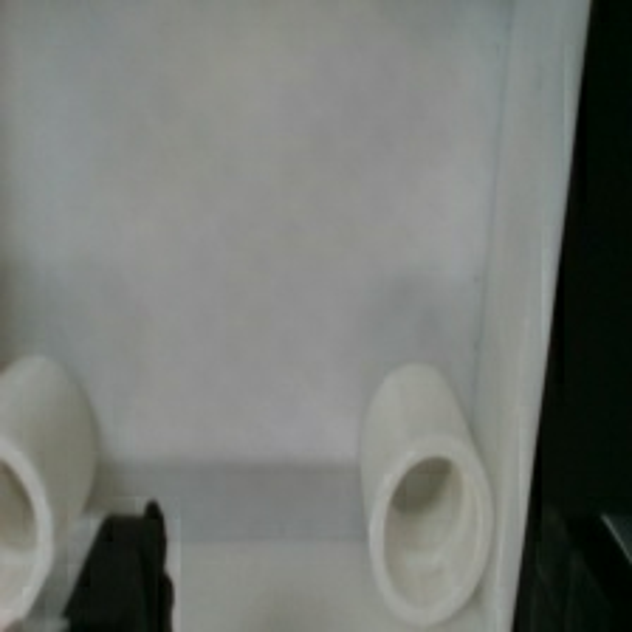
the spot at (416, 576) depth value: 13 centimeters
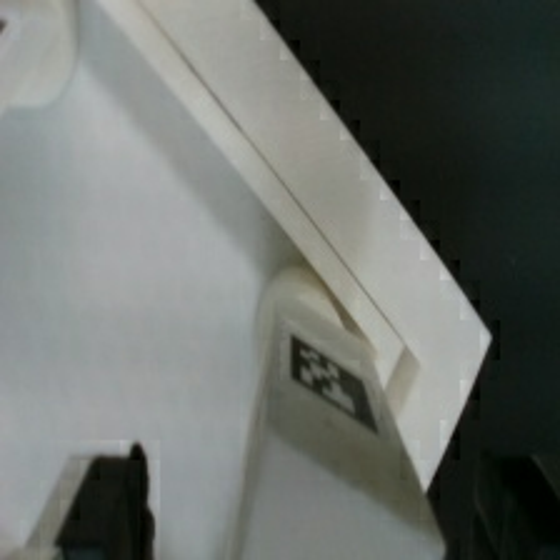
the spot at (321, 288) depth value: 15 centimeters
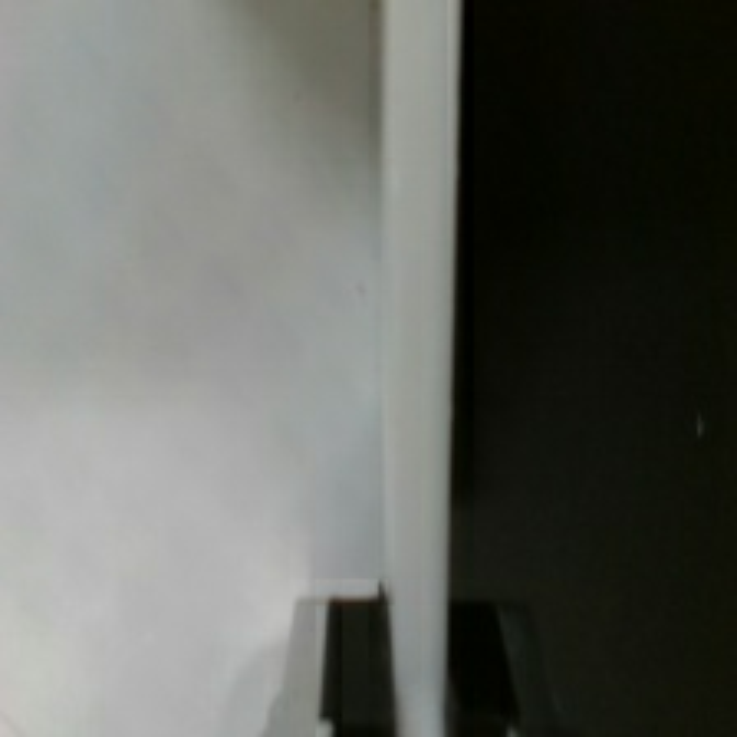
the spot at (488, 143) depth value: 9 centimeters
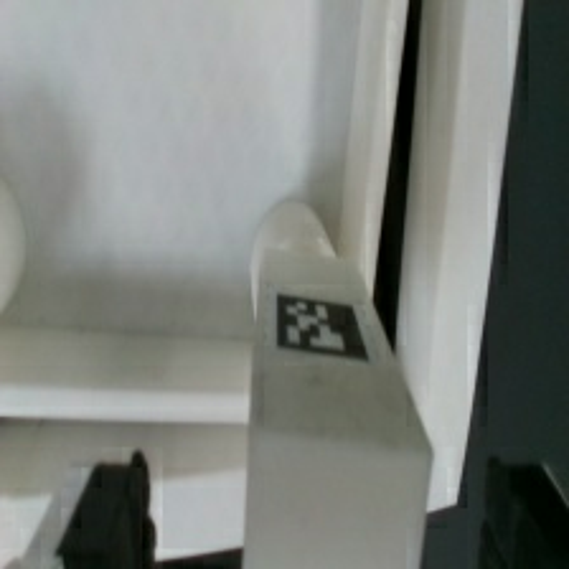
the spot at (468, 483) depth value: 21 centimeters
